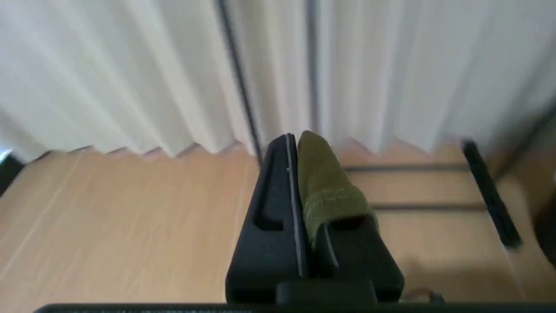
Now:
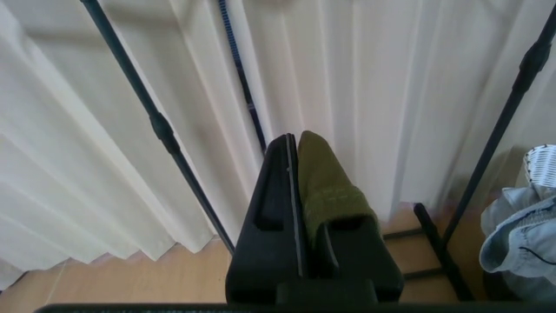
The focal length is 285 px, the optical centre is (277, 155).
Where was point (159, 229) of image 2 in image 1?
[179, 123]
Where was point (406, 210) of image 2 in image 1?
[451, 146]
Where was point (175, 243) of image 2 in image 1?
[195, 143]
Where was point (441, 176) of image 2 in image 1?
[510, 100]
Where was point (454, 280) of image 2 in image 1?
[499, 218]
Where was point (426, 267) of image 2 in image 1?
[466, 201]
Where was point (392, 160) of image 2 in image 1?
[458, 62]
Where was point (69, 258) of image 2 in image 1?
[89, 147]
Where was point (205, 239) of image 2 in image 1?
[226, 140]
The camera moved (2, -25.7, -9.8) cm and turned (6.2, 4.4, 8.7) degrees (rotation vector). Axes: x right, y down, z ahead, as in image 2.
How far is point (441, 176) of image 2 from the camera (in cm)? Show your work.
In image 1: (510, 100)
Lens distortion: small
Without the rotation = (510, 100) rotated by (-6.2, -4.4, -8.7) degrees = (464, 103)
Shift in y = 103 - 176 = -73 px
Pixels from centre = 103 - 155 = -52 px
Depth = (focal length × move down - pixels from centre × move ahead) / shift = (285 × (-25.7) - (-52) × (-9.8)) / (-73) = (-7324.5 - 509.6) / (-73) = -7834.1 / (-73) = 107.3 cm
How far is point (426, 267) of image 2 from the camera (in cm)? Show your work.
In image 1: (466, 201)
Lens distortion: small
Without the rotation = (466, 201) rotated by (-6.2, -4.4, -8.7) degrees = (446, 203)
Shift in y = 203 - 267 = -64 px
Pixels from centre = 203 - 155 = 48 px
Depth = (focal length × move down - pixels from centre × move ahead) / shift = (285 × (-25.7) - 48 × (-9.8)) / (-64) = (-7324.5 - (-470.4)) / (-64) = -6854.1 / (-64) = 107.1 cm
